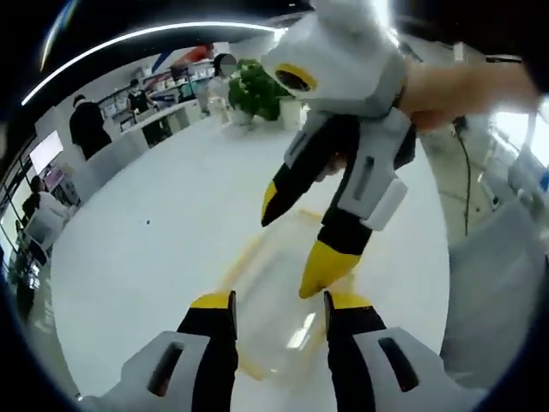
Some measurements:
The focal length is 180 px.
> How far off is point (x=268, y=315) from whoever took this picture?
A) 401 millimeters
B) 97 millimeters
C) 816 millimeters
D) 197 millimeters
D)
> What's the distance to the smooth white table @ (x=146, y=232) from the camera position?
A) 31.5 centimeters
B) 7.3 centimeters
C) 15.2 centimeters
A)
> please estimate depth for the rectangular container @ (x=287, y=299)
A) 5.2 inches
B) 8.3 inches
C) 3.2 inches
B)
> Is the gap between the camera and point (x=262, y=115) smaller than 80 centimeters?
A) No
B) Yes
B)
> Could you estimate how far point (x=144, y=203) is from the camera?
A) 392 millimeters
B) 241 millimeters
A)
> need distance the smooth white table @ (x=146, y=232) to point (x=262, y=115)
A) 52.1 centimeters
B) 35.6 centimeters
A)
